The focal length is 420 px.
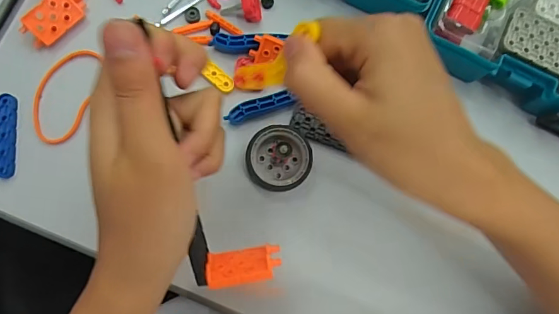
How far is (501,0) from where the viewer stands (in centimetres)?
31.9

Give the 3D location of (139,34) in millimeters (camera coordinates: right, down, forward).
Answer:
(-60, -52, 176)

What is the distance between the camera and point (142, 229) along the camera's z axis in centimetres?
17.9

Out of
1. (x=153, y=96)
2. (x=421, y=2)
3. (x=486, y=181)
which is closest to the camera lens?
(x=153, y=96)

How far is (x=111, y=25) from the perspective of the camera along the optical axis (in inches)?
6.74

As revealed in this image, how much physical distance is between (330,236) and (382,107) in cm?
15.9

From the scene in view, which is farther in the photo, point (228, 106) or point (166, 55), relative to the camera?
point (228, 106)

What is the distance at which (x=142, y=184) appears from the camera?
17.4cm

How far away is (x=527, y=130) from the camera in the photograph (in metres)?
0.347

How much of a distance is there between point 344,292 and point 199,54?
0.683ft

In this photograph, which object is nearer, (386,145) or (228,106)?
(386,145)

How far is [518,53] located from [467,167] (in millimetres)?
165

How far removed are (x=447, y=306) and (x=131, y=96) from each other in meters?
0.275

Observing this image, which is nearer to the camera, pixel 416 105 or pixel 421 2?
pixel 416 105

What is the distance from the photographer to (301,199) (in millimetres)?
325

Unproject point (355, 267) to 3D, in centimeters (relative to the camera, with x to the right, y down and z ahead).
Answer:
(5.9, 8.6, 32.2)

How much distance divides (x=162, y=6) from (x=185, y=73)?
0.513 ft

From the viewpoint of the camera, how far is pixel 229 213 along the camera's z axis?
1.041 ft

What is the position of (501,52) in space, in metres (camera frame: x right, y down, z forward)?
(0.166, -0.079, 0.311)

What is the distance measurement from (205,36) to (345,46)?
16.5 centimetres

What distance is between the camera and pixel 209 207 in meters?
0.313

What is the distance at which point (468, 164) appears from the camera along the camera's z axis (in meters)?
0.198

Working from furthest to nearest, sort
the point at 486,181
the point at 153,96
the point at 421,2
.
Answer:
1. the point at 421,2
2. the point at 486,181
3. the point at 153,96
